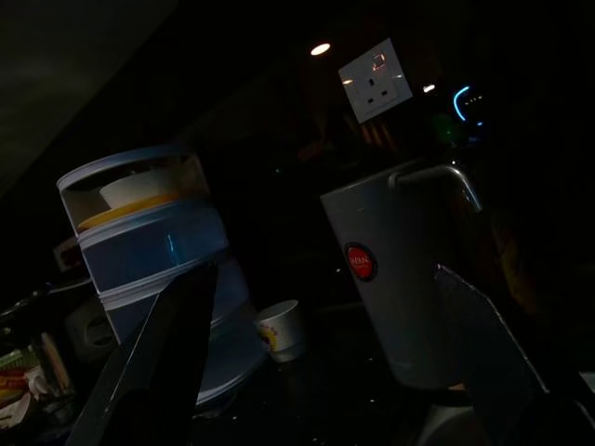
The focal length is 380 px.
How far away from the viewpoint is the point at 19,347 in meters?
0.801

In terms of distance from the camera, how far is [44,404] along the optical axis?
80.8 cm

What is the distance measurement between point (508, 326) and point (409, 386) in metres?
0.384

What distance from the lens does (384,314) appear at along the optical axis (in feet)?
1.305

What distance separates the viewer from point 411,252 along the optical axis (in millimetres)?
368

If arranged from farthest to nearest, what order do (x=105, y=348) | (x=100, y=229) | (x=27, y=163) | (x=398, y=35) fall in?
1. (x=27, y=163)
2. (x=105, y=348)
3. (x=100, y=229)
4. (x=398, y=35)

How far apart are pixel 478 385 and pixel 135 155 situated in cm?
55.4

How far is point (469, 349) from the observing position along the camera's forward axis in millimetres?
88

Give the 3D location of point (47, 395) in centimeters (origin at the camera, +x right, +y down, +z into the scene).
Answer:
(-54.7, 38.9, 81.4)

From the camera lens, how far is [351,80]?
49.6 cm

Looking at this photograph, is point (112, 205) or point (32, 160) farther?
point (32, 160)

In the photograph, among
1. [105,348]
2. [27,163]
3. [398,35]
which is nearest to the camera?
[398,35]

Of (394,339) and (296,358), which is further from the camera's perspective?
(296,358)

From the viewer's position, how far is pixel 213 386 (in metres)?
0.554

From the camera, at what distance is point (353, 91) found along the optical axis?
49.8 cm

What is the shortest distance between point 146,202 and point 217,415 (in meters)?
0.329

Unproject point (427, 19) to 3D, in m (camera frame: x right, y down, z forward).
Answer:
(0.150, -0.229, 0.429)

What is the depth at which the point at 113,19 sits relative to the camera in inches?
23.44

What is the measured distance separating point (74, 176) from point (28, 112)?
0.366 meters

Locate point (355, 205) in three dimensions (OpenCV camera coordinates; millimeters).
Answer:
(59, -12, 379)

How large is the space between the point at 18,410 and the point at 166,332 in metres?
1.028

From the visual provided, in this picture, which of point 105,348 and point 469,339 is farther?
point 105,348

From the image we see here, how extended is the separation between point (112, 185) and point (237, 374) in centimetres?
34.8
